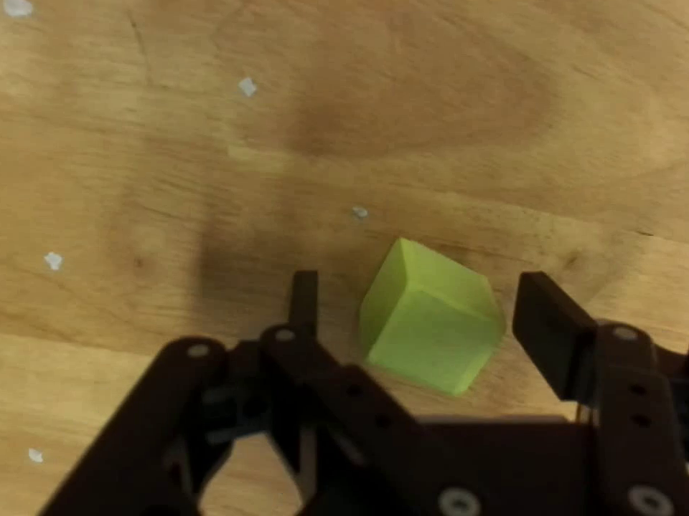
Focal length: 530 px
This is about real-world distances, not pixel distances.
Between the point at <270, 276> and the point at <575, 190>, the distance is 117 millimetres.
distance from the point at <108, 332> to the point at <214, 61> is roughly 108 millimetres
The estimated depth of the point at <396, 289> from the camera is 166 millimetres.
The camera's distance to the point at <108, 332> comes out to 199 millimetres.
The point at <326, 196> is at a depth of 189 millimetres.
